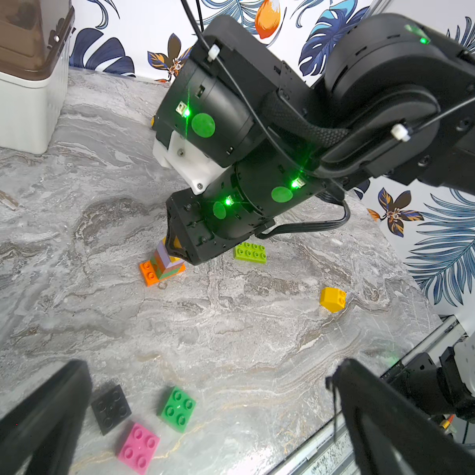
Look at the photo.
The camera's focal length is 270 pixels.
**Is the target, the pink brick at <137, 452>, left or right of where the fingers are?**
left

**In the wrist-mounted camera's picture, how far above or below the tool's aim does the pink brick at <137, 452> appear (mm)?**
down 233

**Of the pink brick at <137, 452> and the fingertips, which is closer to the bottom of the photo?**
the pink brick at <137, 452>

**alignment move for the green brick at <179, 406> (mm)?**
left 41, down 227

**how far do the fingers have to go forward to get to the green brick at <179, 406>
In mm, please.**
123

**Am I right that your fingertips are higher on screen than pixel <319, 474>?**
yes

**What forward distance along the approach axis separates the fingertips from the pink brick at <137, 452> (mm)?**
83

